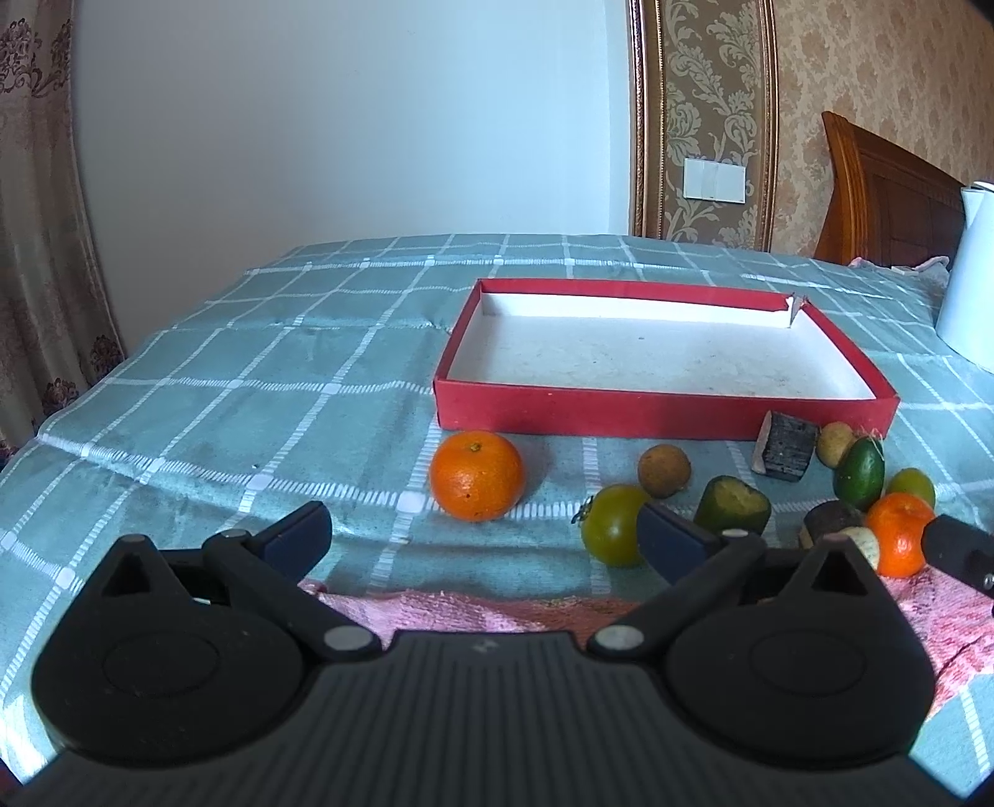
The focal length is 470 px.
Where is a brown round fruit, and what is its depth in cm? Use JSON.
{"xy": [664, 466], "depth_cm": 20.9}
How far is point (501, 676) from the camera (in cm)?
5.3
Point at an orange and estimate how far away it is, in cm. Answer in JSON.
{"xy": [478, 472], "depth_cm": 19.8}
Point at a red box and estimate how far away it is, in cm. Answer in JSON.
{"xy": [536, 354], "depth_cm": 34.7}
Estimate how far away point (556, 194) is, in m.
0.91
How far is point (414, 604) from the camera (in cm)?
15.4
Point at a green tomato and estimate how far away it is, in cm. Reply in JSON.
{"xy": [609, 516], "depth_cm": 17.3}
